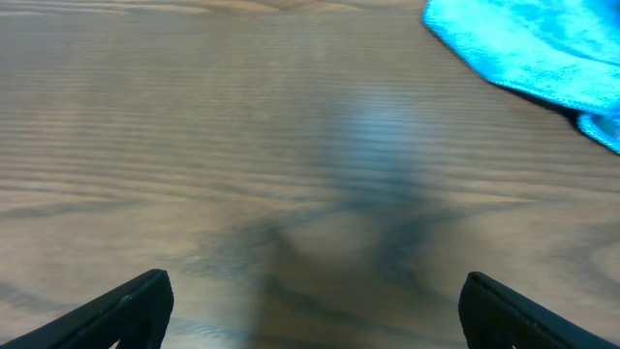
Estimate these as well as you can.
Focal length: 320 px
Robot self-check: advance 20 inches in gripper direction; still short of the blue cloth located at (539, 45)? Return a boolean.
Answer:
False
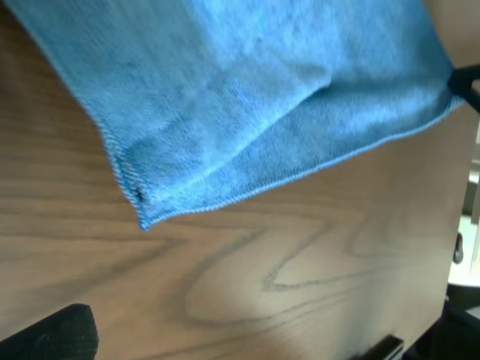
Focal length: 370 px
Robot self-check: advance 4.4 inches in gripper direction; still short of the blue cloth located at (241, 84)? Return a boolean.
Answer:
True
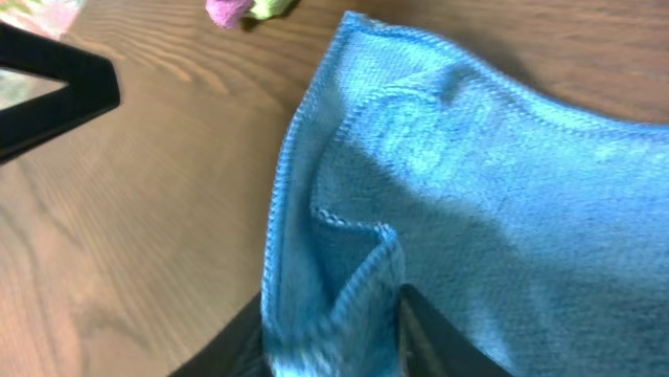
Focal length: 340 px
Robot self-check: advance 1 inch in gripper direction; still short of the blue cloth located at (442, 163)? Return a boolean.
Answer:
True
